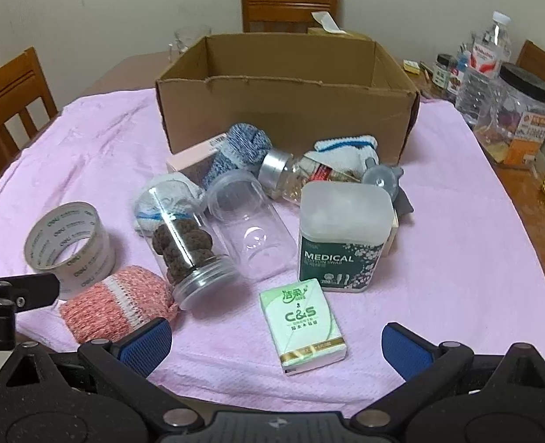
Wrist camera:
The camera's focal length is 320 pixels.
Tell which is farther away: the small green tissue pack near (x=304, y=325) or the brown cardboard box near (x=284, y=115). the brown cardboard box
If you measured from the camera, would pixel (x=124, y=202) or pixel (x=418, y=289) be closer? pixel (x=418, y=289)
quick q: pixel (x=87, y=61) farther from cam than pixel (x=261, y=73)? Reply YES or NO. YES
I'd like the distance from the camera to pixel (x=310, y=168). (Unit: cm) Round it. 30 cm
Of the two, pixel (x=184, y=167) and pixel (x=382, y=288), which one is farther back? pixel (x=184, y=167)
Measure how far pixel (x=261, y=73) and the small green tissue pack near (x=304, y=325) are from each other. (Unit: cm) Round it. 45 cm
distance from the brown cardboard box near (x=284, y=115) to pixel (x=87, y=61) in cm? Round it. 152 cm
